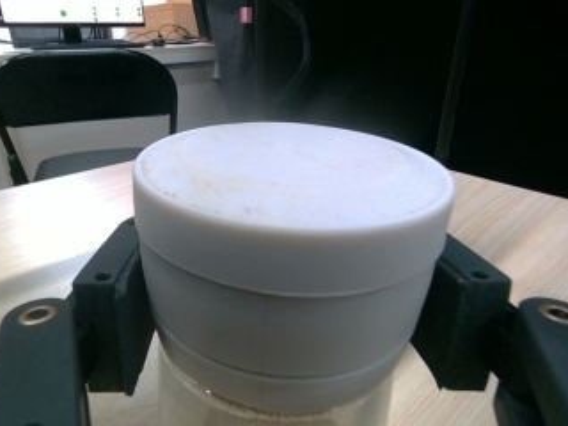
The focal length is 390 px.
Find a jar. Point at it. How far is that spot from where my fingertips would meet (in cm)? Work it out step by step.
Where the fingertips would meet: at (268, 239), depth ≈ 11.4 cm
Jar: at (293, 267), depth ≈ 5.6 cm
Ahead = object depth − fingertip depth = 5.6 − 11.4 = -5.8 cm
Right of the fingertips ≈ -0.1 cm
Down from the fingertips ≈ 0.0 cm
Distance = √(ahead² + right² + down²) = √((-5.8)² + (-0.1)² + 0.0²) = 5.8 cm
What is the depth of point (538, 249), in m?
0.32
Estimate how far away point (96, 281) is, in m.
0.07
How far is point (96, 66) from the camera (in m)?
0.88
